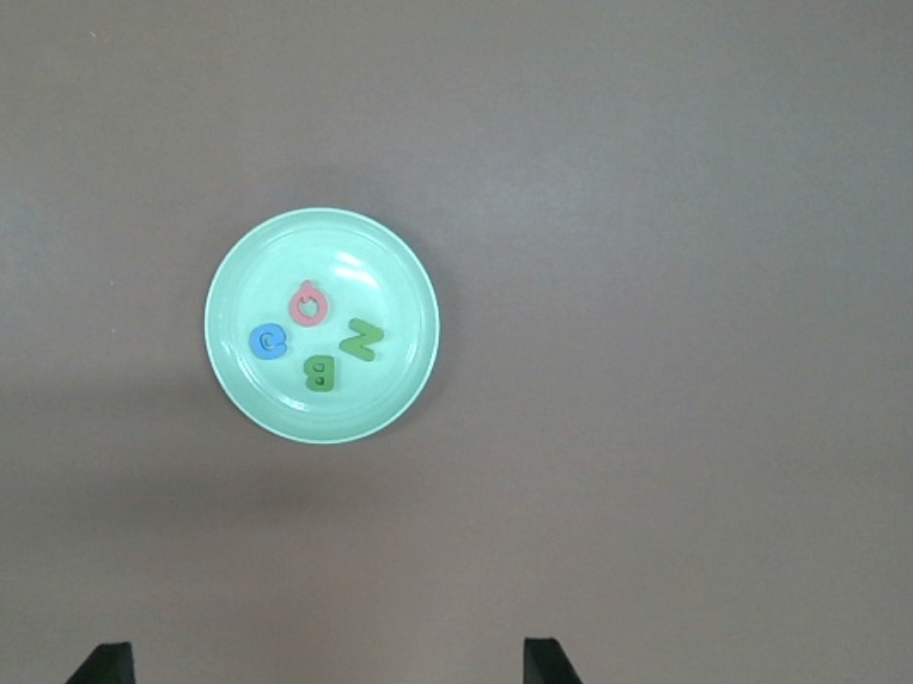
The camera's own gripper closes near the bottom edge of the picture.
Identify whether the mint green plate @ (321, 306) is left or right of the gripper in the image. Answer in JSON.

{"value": "left"}

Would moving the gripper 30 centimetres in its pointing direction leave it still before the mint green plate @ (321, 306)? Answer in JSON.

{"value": true}

